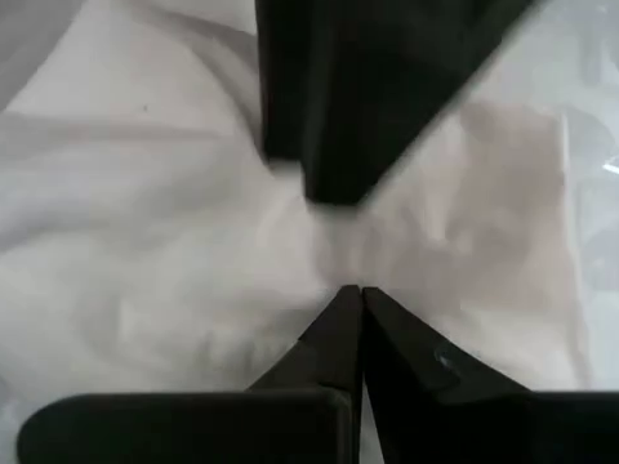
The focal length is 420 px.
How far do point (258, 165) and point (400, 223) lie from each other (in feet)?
0.141

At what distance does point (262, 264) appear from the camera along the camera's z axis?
108 millimetres

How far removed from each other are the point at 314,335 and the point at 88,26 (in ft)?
0.379

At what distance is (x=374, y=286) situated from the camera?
10.6 cm

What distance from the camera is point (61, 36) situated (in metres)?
0.128

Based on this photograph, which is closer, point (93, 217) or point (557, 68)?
point (93, 217)

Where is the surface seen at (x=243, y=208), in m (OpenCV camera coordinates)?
(-0.018, -0.007, 0.115)

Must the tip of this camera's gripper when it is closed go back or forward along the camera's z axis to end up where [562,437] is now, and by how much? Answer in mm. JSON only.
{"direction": "back", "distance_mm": 74}

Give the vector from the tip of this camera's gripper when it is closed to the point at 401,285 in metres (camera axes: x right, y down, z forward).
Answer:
(0.012, -0.006, 0.001)

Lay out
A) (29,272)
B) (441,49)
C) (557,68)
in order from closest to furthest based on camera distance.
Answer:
(441,49) → (29,272) → (557,68)

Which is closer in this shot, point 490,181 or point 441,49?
point 441,49

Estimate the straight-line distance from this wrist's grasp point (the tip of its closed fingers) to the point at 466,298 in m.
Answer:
0.029

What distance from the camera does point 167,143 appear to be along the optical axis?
11.6cm

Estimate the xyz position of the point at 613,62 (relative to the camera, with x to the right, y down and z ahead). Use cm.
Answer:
(11.9, -6.6, 15.9)

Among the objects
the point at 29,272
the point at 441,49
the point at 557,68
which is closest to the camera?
the point at 441,49

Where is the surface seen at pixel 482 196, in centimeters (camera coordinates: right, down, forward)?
(5.1, -1.0, 12.2)

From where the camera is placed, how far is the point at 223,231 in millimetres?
112

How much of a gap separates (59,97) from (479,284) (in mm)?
127

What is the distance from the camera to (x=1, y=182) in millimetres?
102

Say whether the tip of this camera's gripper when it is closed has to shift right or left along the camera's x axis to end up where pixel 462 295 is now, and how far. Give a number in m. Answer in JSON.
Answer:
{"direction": "right", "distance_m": 0.028}

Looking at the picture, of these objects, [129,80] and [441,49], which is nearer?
[441,49]

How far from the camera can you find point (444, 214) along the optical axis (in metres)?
0.119

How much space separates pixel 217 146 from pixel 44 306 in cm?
5.8

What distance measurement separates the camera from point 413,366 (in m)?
0.065

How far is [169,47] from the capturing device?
0.127 metres

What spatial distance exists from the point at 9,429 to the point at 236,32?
12.0 cm

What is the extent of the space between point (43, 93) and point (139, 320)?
0.229ft
